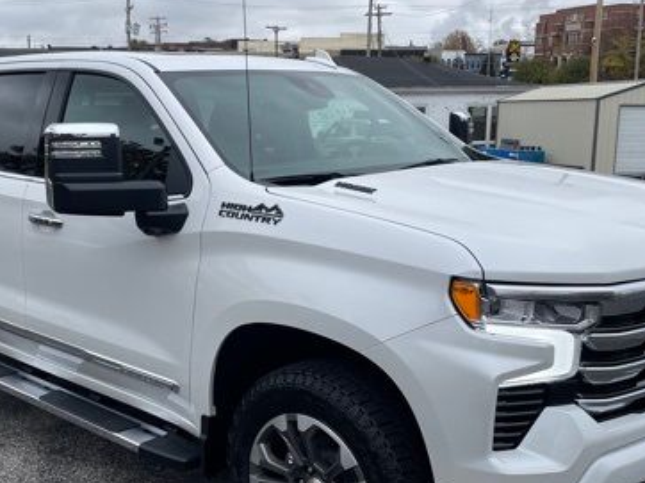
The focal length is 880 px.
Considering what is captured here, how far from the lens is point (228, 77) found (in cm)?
384

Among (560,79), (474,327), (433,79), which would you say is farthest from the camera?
(560,79)

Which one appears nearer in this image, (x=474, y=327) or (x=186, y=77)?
(x=474, y=327)

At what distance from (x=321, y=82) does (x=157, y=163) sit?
1080 millimetres

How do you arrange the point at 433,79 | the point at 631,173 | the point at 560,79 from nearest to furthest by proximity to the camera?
1. the point at 631,173
2. the point at 433,79
3. the point at 560,79

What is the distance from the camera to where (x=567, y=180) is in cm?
355

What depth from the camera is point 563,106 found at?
27.2 m

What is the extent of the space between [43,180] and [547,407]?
243cm

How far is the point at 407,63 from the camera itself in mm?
38126

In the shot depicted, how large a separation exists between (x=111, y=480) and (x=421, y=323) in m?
2.15

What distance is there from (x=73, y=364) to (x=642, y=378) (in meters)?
2.36

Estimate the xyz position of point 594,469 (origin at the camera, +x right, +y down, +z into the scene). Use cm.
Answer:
(78, 66, 254)

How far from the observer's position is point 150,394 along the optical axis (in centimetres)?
350

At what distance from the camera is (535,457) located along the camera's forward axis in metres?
2.50

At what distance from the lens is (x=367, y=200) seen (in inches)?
115

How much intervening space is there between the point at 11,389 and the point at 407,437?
2117 mm

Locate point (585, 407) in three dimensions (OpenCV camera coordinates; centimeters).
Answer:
(75, 48, 255)

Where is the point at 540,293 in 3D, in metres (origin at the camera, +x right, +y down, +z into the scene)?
(0.60, 0.14, 2.46)

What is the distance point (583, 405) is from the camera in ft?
8.37

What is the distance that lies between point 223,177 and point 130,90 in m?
0.75

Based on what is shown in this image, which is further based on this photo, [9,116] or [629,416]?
[9,116]

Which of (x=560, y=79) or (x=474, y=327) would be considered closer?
(x=474, y=327)

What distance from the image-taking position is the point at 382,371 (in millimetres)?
2755
